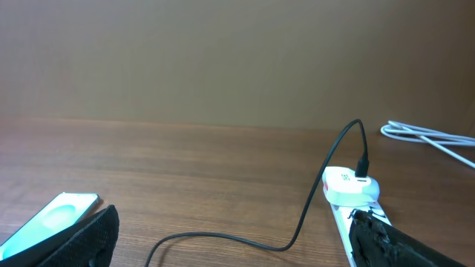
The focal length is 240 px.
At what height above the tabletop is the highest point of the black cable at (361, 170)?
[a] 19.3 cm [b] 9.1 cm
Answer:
b
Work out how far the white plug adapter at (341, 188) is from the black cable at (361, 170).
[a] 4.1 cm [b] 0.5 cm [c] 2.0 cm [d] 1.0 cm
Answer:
a
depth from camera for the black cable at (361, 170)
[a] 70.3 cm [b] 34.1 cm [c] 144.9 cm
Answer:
b
